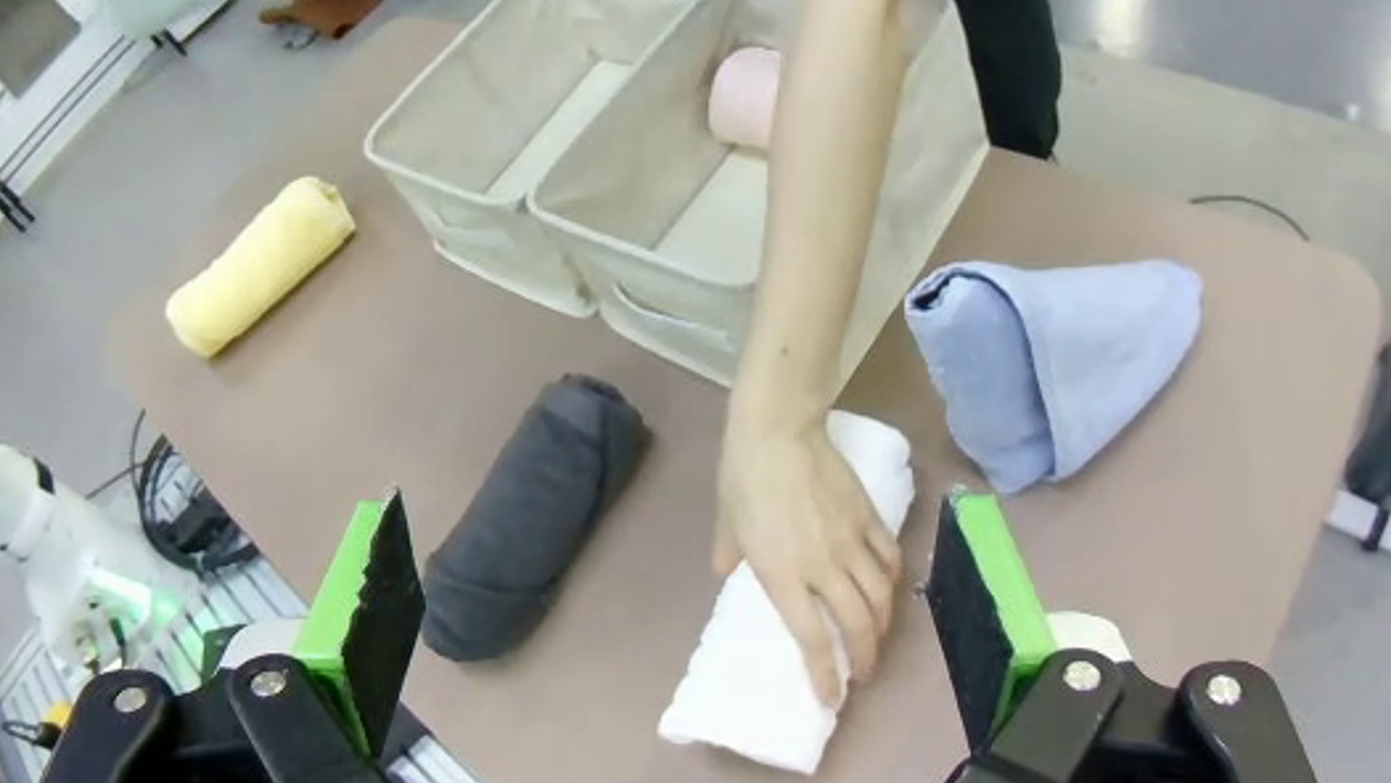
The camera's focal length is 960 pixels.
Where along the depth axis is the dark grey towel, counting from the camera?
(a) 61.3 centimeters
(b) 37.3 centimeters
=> a
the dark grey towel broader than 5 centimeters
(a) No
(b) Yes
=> b
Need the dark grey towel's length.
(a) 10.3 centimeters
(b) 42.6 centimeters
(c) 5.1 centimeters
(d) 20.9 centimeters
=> d
